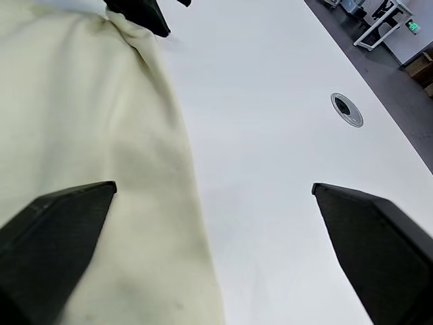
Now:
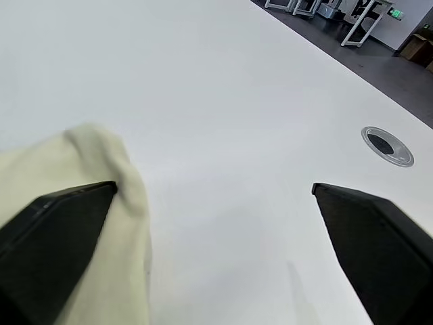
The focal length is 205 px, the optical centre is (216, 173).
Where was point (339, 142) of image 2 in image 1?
[311, 94]
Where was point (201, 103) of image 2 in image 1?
[212, 31]
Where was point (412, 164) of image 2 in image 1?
[361, 125]
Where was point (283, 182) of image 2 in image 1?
[260, 102]
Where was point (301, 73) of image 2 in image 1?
[300, 38]
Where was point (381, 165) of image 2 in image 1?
[336, 118]
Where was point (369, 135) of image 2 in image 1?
[335, 98]
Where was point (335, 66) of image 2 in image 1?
[331, 43]
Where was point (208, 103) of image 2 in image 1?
[217, 33]
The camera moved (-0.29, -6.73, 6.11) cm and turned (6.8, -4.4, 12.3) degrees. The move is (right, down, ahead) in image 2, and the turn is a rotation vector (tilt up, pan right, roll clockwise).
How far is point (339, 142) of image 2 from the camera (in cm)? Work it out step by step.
Same point in image 1: (311, 94)
Lens distortion: small
Without the rotation = (311, 94) rotated by (-6.8, 4.4, -12.3) degrees = (309, 99)
Shift in y = 99 - 142 = -43 px
Pixels from centre = 99 - 173 = -74 px
Depth = (focal length · move down - pixels from centre · move ahead) / shift = (205 · (-6.73) - (-74) · 6.11) / (-43) = (-1379.65 - (-452.14)) / (-43) = -927.51 / (-43) = 21.6 cm
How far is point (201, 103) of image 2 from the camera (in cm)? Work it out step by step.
Same point in image 1: (212, 31)
Lens distortion: small
Without the rotation = (212, 31) rotated by (-6.8, 4.4, -12.3) degrees = (202, 67)
Shift in y = 67 - 103 = -36 px
Pixels from centre = 67 - 173 = -106 px
Depth = (focal length · move down - pixels from centre · move ahead) / shift = (205 · (-6.73) - (-106) · 6.11) / (-36) = (-1379.65 - (-647.66)) / (-36) = -731.99 / (-36) = 20.3 cm
